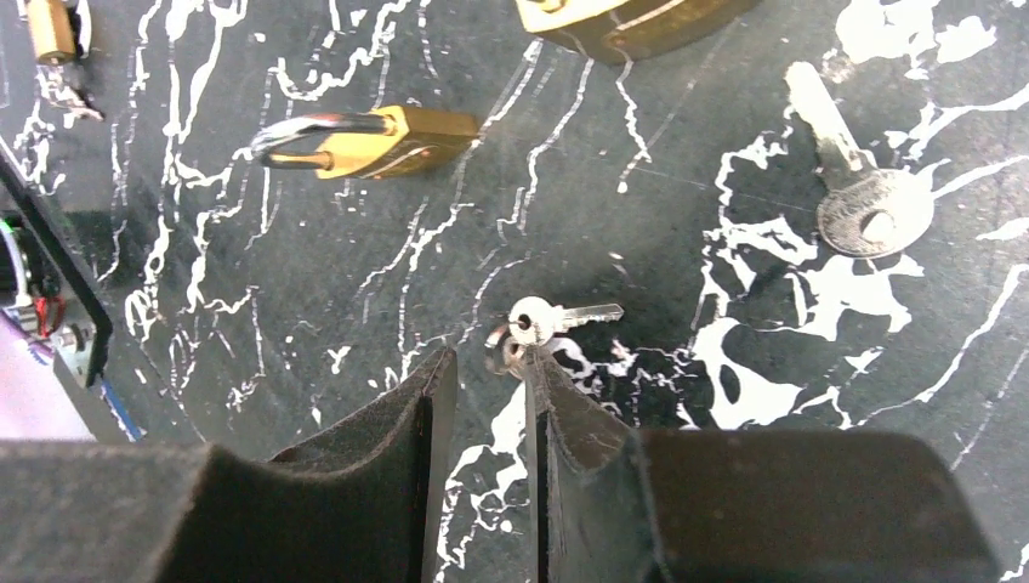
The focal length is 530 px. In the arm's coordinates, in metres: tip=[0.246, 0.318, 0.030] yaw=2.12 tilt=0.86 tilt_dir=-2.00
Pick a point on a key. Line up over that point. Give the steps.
Key: at (538, 321)
Going straight down, the gripper lands at: (516, 346)
Gap right in the picture ≈ 0.008 m
Gap up in the picture ≈ 0.009 m
Picture right, in the arm's axes = (cos(yaw), sin(yaw)) = (cos(2.12), sin(2.12)) = (-0.522, 0.853)
Picture up, in the arm's axes = (-sin(yaw), cos(yaw)) = (-0.853, -0.522)
Move = gap right × picture right + gap up × picture up = 0.008 × (-0.522, 0.853) + 0.009 × (-0.853, -0.522) = (-0.012, 0.002) m
Target = tip + move = (0.246, 0.318) + (-0.012, 0.002) = (0.234, 0.320) m
Distance to move = √((-0.012)² + 0.002²) = 0.012 m
Lined up to begin with (within 0.02 m)? 0.012 < 0.02, so yes
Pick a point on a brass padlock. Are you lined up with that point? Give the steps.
Brass padlock: at (398, 140)
Going straight down, the gripper lands at: (516, 346)
Gap right in the picture ≈ -0.014 m
Gap up in the picture ≈ 0.059 m
Picture right, in the arm's axes = (cos(yaw), sin(yaw)) = (cos(2.12), sin(2.12)) = (-0.522, 0.853)
Picture up, in the arm's axes = (-sin(yaw), cos(yaw)) = (-0.853, -0.522)
Move = gap right × picture right + gap up × picture up = -0.014 × (-0.522, 0.853) + 0.059 × (-0.853, -0.522) = (-0.043, -0.043) m
Target = tip + move = (0.246, 0.318) + (-0.043, -0.043) = (0.203, 0.275) m
Distance to move = √((-0.043)² + (-0.043)²) = 0.061 m
Lined up (within 0.02 m)? 0.061 ≥ 0.02, so no
